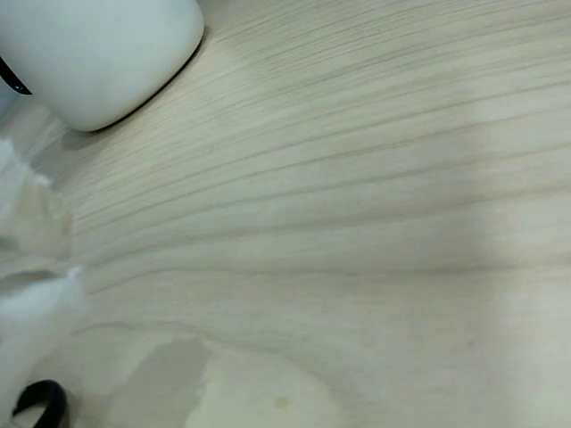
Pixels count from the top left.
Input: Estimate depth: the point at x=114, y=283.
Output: 12.1 centimeters
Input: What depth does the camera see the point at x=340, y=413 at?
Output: 6.9 centimeters
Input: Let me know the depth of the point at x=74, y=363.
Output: 10.9 centimeters
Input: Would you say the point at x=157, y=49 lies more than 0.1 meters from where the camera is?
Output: yes
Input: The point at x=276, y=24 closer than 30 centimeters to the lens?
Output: yes
